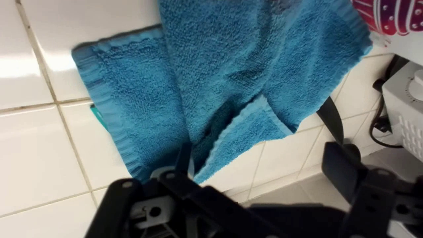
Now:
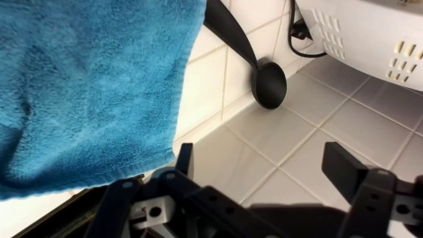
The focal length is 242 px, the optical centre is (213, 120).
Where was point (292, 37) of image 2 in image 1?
[374, 128]
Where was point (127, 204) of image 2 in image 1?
on the gripper
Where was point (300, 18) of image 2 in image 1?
[385, 114]
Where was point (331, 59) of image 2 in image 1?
[406, 153]
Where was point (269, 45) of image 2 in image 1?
[353, 130]
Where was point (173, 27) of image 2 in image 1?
[299, 114]
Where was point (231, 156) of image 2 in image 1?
hidden
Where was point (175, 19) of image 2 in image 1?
[303, 110]
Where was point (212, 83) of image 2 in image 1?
[302, 150]
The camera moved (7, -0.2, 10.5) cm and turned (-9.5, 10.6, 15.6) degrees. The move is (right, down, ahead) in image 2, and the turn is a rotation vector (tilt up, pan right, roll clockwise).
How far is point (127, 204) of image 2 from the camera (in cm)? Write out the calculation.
In image 1: it moves with the camera, so can't triangulate
Depth by eye ~ 9.6 cm
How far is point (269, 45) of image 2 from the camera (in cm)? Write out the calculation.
In image 1: (353, 130)
Lens distortion: small
Corrected for the turn = (353, 130) rotated by (9.5, -10.6, -15.6) degrees = (293, 61)
Shift in x = 293 - 269 = 24 px
Pixels from centre = 293 - 213 = 80 px
Depth = (focal length * move right - pixels from centre * move ahead) / shift = (242 * 7 - 80 * 10.5) / 24 = (1694 - 840) / 24 = 854 / 24 = 35.6 cm
